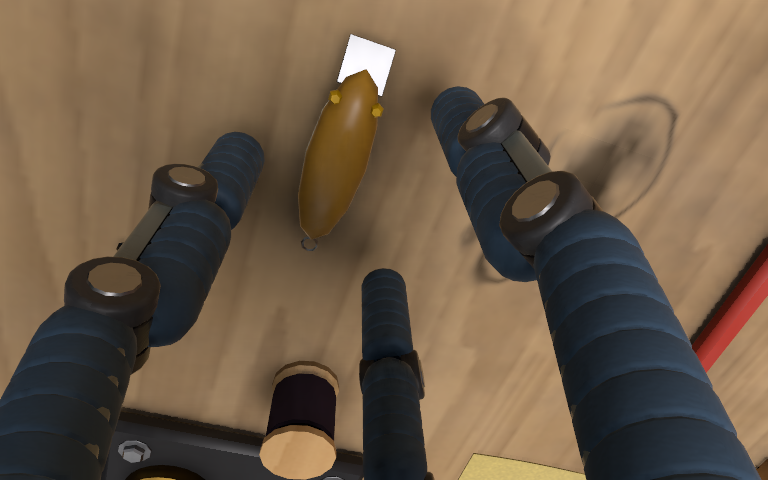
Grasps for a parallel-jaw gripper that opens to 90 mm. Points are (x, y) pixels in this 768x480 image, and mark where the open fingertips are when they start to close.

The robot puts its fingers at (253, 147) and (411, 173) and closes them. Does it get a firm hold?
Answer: Yes

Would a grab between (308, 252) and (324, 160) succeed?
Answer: No

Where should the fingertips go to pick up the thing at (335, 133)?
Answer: [[276, 135], [393, 169]]

